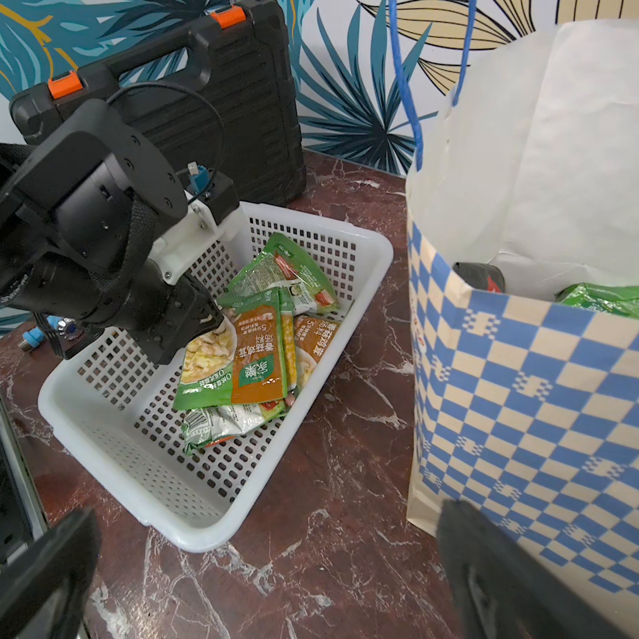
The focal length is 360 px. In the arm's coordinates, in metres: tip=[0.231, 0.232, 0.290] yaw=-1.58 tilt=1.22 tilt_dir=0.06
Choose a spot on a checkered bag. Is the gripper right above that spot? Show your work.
Checkered bag: at (604, 427)
Where the gripper would land: (334, 626)
Gap right in the picture ~ 0.124 m
Gap up in the picture ~ 0.039 m
Picture right, in the arm's axes = (cos(yaw), sin(yaw)) = (cos(-1.58), sin(-1.58)) = (-0.009, -1.000)
Picture up, in the arm's axes = (-sin(yaw), cos(yaw)) = (1.000, -0.009)
Move = gap right * picture right + gap up * picture up = 0.124 * (-0.009, -1.000) + 0.039 * (1.000, -0.009) = (0.038, -0.124) m
New position = tip + move = (0.231, 0.232) + (0.038, -0.124) = (0.269, 0.108) m
Length of the move = sqrt(0.038**2 + (-0.124)**2) = 0.130 m
Lined up (within 0.02 m)? 0.130 >= 0.02, so no
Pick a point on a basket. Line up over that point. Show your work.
Basket: at (107, 393)
Where the gripper would land: (334, 626)
Gap right in the picture ~ -0.247 m
Gap up in the picture ~ 0.206 m
Picture right, in the arm's axes = (cos(yaw), sin(yaw)) = (cos(-1.58), sin(-1.58)) = (-0.009, -1.000)
Picture up, in the arm's axes = (-sin(yaw), cos(yaw)) = (1.000, -0.009)
Move = gap right * picture right + gap up * picture up = -0.247 * (-0.009, -1.000) + 0.206 * (1.000, -0.009) = (0.208, 0.245) m
New position = tip + move = (0.231, 0.232) + (0.208, 0.245) = (0.439, 0.477) m
Length of the move = sqrt(0.208**2 + 0.245**2) = 0.321 m
Lined up before moving (within 0.02 m)? 0.321 >= 0.02, so no
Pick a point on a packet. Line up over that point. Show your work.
Packet: at (235, 360)
Where the gripper would land: (334, 626)
Gap right in the picture ~ -0.085 m
Gap up in the picture ~ 0.225 m
Picture right, in the arm's axes = (cos(yaw), sin(yaw)) = (cos(-1.58), sin(-1.58)) = (-0.009, -1.000)
Picture up, in the arm's axes = (-sin(yaw), cos(yaw)) = (1.000, -0.009)
Move = gap right * picture right + gap up * picture up = -0.085 * (-0.009, -1.000) + 0.225 * (1.000, -0.009) = (0.226, 0.083) m
New position = tip + move = (0.231, 0.232) + (0.226, 0.083) = (0.457, 0.315) m
Length of the move = sqrt(0.226**2 + 0.083**2) = 0.241 m
Lined up before moving (within 0.02 m)? 0.241 >= 0.02, so no
